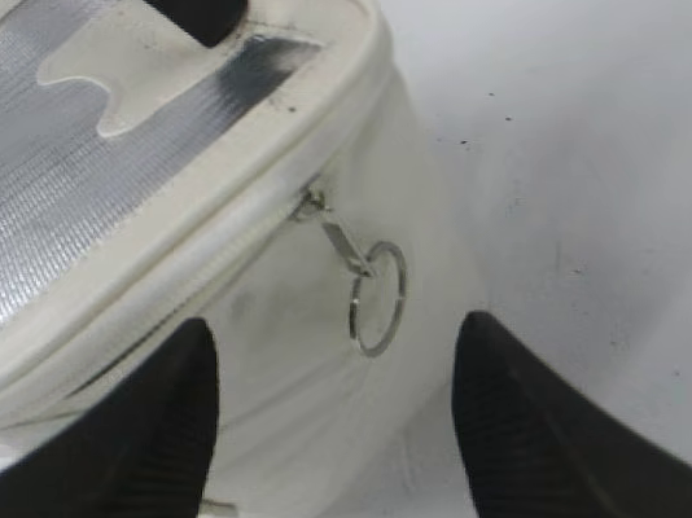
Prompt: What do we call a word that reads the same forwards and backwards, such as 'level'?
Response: A word that reads the same in both directions is called a palindrome.

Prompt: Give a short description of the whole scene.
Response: A pale, off-white object with a rounded rim and a ribbed, silvery area on top fills much of the left side, and a thin ring hangs from a small link on its side. Two dark, blurry gripper fingers reach in from the bottom, on either side of the ring. The background is a light grey surface with a few dark specks.

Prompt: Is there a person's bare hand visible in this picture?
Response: No, there isn't a bare hand in view.

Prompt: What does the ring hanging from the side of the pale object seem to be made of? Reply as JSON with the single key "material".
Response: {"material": "metal"}

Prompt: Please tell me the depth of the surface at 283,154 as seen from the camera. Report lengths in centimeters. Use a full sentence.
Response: From the lens, the surface at 283,154 is about 14.0 centimeters away.

